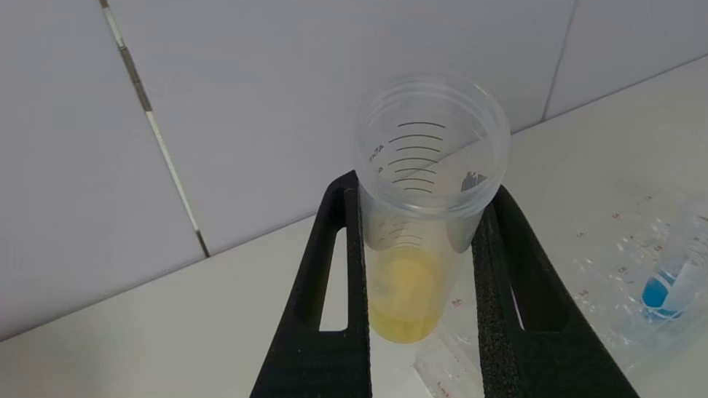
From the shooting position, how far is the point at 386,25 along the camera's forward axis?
1.208ft

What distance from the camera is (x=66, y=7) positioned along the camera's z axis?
0.26 metres

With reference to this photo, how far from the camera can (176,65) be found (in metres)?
0.31

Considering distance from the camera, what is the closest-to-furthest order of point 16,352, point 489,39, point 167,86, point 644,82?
point 167,86 → point 16,352 → point 489,39 → point 644,82

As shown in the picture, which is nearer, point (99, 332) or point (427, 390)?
point (427, 390)

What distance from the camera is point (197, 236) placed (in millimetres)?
408

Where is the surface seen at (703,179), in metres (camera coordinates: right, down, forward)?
(0.359, -0.020, 0.463)

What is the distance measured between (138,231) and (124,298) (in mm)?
67

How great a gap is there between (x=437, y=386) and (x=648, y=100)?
1.516ft

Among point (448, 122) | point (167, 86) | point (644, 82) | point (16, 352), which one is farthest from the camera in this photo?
point (644, 82)

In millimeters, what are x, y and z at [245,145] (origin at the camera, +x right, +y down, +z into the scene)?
(-85, -42, 373)

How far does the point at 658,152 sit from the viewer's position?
49.4cm

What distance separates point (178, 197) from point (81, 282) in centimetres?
10.3

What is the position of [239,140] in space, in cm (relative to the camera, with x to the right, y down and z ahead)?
(-8.8, -4.5, 36.8)

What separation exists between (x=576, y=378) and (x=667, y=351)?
0.35 meters

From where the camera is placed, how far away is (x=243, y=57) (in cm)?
32.8

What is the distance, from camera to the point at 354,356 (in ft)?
0.25

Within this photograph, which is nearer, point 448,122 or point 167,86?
point 448,122

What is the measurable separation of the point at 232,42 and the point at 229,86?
0.104ft

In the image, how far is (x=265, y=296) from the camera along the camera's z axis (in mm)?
393

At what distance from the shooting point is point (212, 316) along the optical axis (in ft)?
1.25

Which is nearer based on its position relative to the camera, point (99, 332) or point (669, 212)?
point (99, 332)

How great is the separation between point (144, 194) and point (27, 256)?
0.09 m
